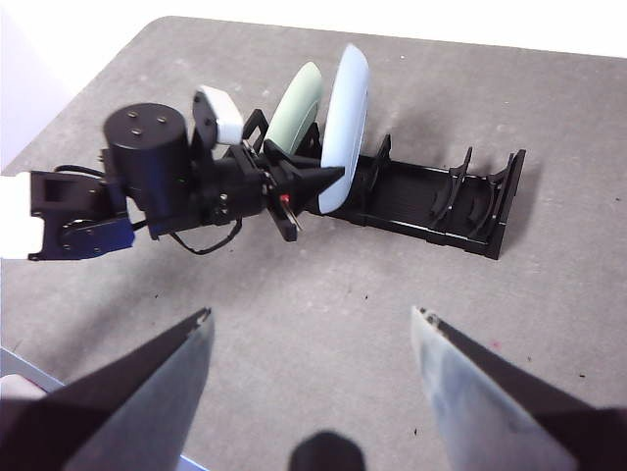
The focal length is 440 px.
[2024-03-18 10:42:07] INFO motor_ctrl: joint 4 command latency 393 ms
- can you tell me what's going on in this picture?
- a black robot arm is reaching its gripper to a pale blue plate standing in a black rack next to a pale green one, on a grey surface.
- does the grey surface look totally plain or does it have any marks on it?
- it's mostly plain grey with a few small dark specks and a little reddish spot on the right.
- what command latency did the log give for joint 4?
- 393 ms
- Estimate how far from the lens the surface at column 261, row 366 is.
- 54.2 cm.
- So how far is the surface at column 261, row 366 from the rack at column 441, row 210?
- 30.8 cm.
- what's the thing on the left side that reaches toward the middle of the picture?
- a black robot arm
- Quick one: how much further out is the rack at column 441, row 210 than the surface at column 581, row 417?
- 52.4 cm.
